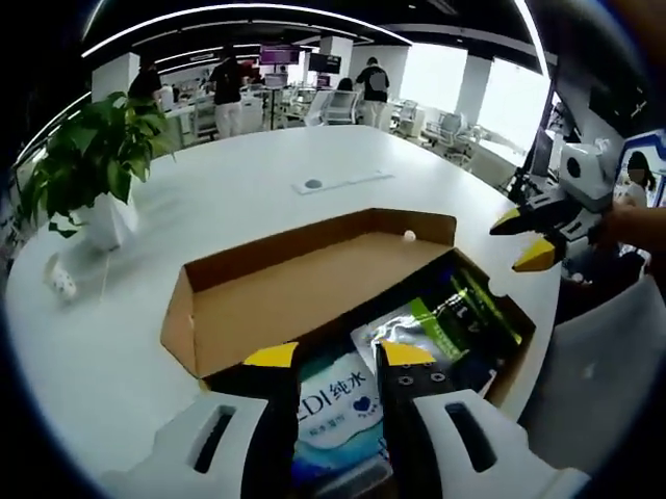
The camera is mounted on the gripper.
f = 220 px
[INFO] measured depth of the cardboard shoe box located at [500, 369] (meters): 0.147
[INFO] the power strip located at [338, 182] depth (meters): 0.521
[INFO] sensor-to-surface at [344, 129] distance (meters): 0.973
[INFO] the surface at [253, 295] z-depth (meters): 0.213
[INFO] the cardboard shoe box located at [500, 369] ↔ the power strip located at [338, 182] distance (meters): 0.492
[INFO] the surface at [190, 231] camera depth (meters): 0.337
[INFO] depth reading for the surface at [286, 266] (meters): 0.275
